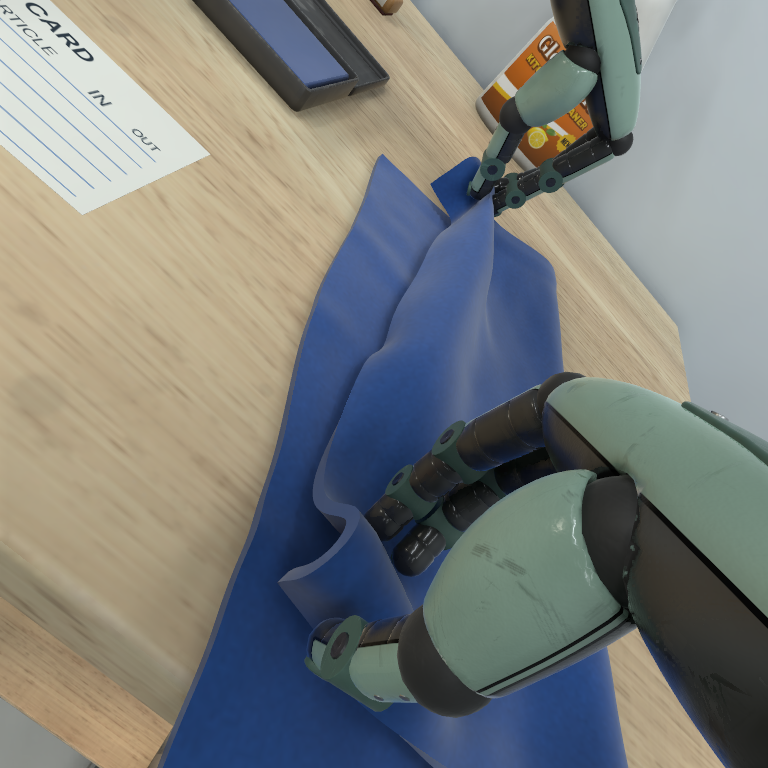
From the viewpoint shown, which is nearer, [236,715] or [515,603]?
[515,603]

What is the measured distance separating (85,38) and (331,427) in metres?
0.188

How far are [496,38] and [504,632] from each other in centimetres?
67.8

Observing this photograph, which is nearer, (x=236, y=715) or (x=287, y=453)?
(x=236, y=715)

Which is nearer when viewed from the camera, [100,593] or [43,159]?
[100,593]

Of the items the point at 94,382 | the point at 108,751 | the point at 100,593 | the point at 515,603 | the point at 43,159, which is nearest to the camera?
the point at 515,603

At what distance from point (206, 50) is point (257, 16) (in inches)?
1.81

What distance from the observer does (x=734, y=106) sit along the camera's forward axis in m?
0.547

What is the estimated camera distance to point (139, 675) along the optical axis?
0.433ft

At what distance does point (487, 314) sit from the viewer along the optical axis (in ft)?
0.999

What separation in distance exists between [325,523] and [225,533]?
0.033 meters

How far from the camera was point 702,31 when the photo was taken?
52.3cm

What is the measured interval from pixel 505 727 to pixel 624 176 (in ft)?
2.061

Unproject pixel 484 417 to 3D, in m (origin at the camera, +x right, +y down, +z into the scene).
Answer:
(0.026, 0.009, 0.135)

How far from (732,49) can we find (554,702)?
63.8cm

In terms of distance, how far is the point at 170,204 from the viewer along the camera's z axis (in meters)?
0.196

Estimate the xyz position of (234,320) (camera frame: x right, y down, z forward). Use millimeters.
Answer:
(-55, -23, 190)

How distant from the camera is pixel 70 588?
0.393 feet

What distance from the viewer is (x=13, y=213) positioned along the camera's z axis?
15.4cm

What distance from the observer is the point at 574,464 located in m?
0.089

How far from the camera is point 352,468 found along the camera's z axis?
0.583 feet

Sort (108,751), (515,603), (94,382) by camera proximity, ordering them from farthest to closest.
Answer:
(108,751)
(94,382)
(515,603)

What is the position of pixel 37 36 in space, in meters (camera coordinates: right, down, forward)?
(-0.130, -0.130, 0.193)
